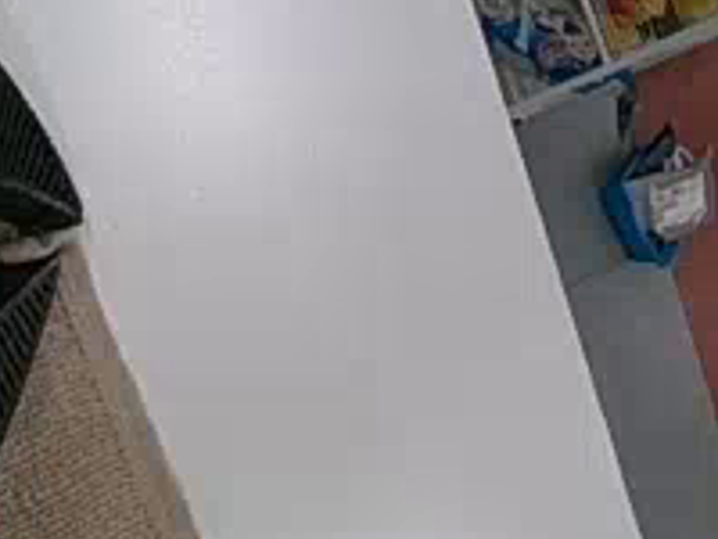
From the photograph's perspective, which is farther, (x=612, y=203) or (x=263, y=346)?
(x=612, y=203)

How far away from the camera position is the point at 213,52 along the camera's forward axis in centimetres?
21.4

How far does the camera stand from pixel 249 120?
8.57 inches

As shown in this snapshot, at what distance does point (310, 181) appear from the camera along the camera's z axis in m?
0.228

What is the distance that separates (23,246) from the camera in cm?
17.8

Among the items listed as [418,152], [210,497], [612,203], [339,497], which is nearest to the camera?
[210,497]

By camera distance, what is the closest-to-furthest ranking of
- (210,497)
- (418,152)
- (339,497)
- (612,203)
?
(210,497) → (339,497) → (418,152) → (612,203)

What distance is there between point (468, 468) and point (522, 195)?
10.0 cm

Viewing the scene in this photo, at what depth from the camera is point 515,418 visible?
10.43 inches

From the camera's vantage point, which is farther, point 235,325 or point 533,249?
point 533,249

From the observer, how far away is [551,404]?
27.7 cm

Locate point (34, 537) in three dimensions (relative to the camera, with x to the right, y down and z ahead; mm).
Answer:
(-71, 59, 166)

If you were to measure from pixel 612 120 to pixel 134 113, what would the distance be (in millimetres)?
1758

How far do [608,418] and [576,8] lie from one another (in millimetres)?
806

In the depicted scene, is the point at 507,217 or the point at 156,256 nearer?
the point at 156,256

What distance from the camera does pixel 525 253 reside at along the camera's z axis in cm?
28.2

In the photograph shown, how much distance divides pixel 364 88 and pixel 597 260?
1.521 metres

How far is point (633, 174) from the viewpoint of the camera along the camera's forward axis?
5.908 feet

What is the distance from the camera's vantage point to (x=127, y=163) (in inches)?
7.59

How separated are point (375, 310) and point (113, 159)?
0.089 m

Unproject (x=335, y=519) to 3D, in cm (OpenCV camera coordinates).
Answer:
(-0.7, 6.9, 21.5)

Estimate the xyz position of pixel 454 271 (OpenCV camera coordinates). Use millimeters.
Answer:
(31, 1, 259)
